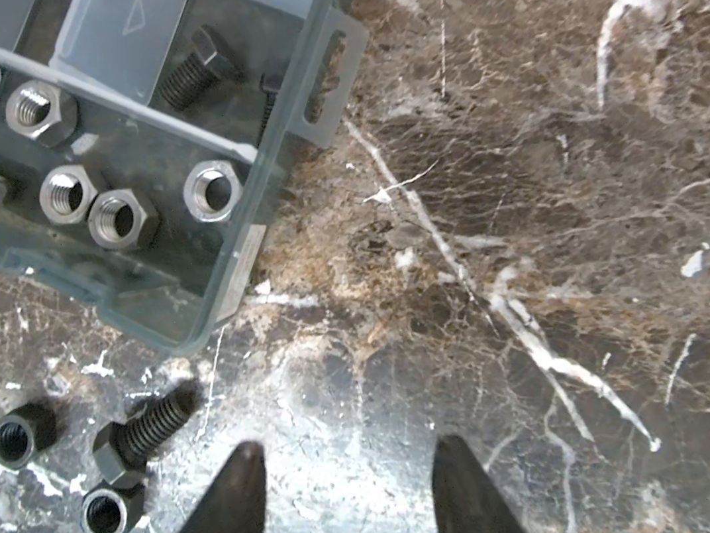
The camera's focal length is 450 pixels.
Input: Suppose a camera move to centre the black nut located at [22, 434] is too large. Which side of centre will the black nut located at [22, 434] end up on, right or left?
A) left
B) right
Output: B
Input: Which would survive longer if the image were gradually cropped from the left: the black nut located at [22, 434] or the short black threaded metal screw located at [163, 417]?
A) the black nut
B) the short black threaded metal screw
Output: B
Input: Would the centre of the photo get closer to the short black threaded metal screw located at [163, 417] if the short black threaded metal screw located at [163, 417] were nudged slightly leftward?
A) yes
B) no
Output: B
